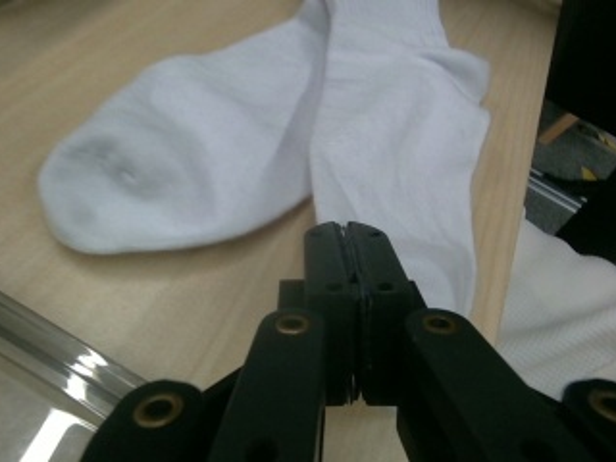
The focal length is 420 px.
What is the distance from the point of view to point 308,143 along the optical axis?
0.159 metres

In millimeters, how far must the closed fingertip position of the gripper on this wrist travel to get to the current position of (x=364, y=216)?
35

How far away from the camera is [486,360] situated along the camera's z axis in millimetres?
61

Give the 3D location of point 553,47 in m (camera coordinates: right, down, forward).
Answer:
(0.183, -0.137, 0.312)

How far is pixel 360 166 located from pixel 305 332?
10.1 centimetres

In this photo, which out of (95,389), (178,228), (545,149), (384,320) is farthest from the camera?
(545,149)

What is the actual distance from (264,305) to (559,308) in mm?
198

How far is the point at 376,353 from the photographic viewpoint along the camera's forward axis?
0.254 feet

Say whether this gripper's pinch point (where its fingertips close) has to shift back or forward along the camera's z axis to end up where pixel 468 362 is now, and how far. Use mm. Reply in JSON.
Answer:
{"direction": "back", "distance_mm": 53}

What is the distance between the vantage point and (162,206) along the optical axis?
13.2 cm

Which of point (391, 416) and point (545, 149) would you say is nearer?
point (391, 416)

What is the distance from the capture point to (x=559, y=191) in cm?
125.9

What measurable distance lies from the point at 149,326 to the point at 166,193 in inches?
1.65

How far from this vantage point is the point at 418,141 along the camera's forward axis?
0.176m

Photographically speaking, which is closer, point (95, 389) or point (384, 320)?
point (384, 320)

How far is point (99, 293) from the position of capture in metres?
0.120

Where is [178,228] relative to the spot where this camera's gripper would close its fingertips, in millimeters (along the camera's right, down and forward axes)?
(-49, -8, 17)

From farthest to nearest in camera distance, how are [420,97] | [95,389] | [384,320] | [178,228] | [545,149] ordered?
[545,149] → [420,97] → [178,228] → [95,389] → [384,320]

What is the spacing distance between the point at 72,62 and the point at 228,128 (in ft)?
0.216

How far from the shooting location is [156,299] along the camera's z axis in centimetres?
12.4

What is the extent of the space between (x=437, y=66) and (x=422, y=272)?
117 mm

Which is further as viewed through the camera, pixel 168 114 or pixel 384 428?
pixel 168 114

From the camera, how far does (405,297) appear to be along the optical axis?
78 mm

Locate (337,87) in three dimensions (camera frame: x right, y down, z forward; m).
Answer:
(0.013, -0.062, 0.180)

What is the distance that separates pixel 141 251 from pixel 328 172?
0.067 m

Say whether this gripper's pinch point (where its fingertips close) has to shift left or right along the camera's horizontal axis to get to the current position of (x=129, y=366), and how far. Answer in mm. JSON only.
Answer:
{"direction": "left", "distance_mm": 57}

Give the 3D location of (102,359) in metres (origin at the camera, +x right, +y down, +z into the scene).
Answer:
(-0.055, 0.034, 0.111)
